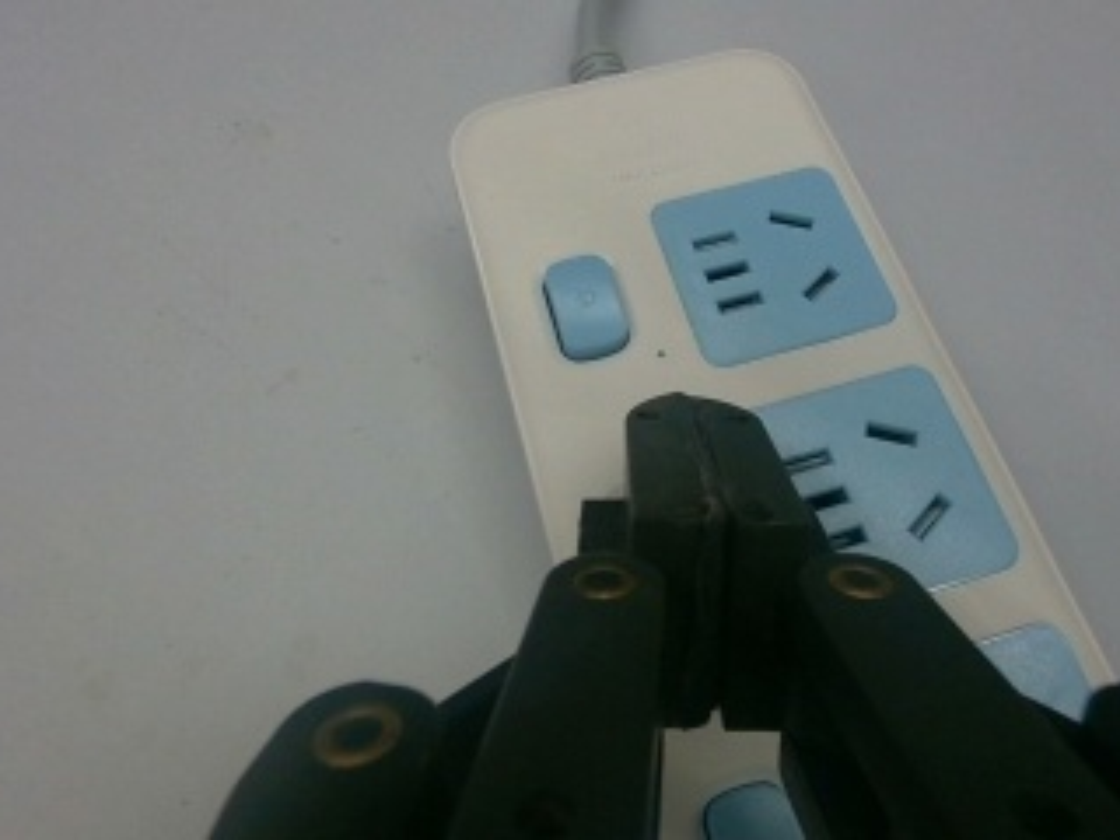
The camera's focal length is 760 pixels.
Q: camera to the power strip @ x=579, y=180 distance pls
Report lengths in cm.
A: about 13.8 cm
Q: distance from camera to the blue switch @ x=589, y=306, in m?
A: about 0.125 m
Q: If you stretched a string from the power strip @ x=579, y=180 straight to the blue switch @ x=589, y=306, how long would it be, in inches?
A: about 1.1 in
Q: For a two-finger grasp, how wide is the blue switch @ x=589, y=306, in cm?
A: about 1.1 cm
